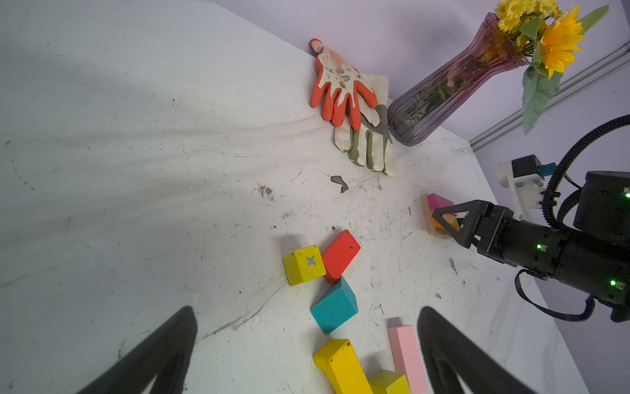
1. In the camera view, does sliding the pink block @ (405, 350) toward the yellow cube @ (305, 267) mean moving it left or right?
Left.
2. If I tell a helper to swap the pink block @ (405, 350) with the yellow cube @ (305, 267), in which direction would they carry the pink block @ (405, 350) across the image, right or left?
Left.
